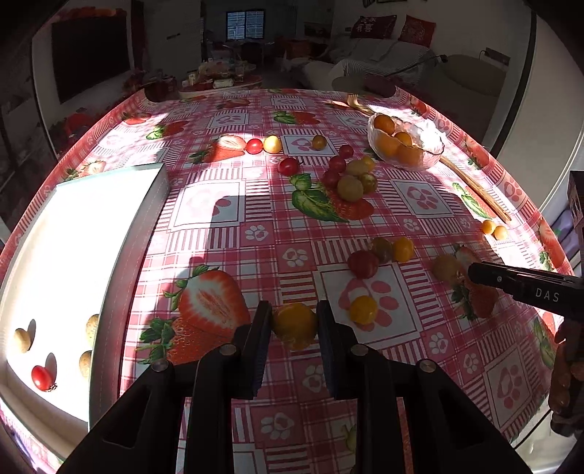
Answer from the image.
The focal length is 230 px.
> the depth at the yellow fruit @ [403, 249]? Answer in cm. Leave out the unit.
16.9
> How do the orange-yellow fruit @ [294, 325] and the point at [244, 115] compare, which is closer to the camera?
orange-yellow fruit @ [294, 325]
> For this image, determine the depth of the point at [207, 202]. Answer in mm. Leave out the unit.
209
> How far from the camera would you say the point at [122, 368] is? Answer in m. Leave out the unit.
0.107
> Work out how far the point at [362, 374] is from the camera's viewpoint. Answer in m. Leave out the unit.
0.062
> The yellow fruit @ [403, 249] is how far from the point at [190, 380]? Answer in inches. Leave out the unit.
6.7
